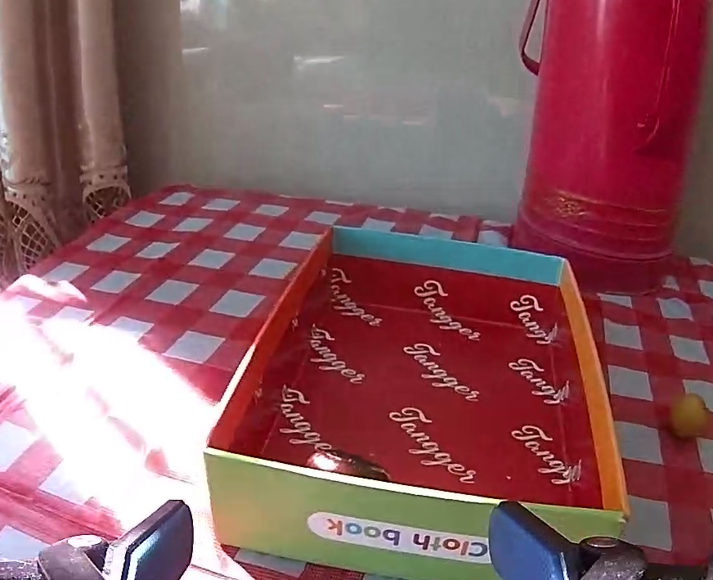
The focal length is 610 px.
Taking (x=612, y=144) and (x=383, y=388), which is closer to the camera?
(x=383, y=388)

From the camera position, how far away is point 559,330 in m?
0.38

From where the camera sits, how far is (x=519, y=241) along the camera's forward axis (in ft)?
1.76

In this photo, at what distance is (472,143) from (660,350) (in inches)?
11.83

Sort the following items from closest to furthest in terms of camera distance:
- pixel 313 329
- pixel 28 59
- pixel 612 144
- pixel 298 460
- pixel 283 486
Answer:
pixel 283 486
pixel 298 460
pixel 313 329
pixel 612 144
pixel 28 59

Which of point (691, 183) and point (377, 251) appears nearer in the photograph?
point (377, 251)

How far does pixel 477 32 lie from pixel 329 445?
448 mm

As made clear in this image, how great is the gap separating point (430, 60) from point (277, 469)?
493 millimetres

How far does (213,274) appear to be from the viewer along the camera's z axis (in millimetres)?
478

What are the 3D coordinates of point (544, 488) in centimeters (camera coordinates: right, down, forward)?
(9.4, 9.7, 28.2)

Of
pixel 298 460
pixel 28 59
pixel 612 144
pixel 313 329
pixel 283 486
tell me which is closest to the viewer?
pixel 283 486

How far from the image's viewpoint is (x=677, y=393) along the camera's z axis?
36.1 cm

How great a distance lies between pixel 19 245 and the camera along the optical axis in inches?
24.48

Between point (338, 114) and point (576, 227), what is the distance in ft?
0.94

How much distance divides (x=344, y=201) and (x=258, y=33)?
212 mm

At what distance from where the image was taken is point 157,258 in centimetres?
50.2

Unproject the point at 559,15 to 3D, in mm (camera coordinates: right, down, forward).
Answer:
(160, -222, 434)

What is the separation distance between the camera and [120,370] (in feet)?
1.16

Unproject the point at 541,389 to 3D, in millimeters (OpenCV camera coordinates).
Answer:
(113, 59, 356)

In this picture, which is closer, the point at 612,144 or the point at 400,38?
the point at 612,144

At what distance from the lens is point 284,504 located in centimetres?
21.9

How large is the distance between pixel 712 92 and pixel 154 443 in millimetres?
588

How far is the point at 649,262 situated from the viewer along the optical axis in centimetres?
47.5
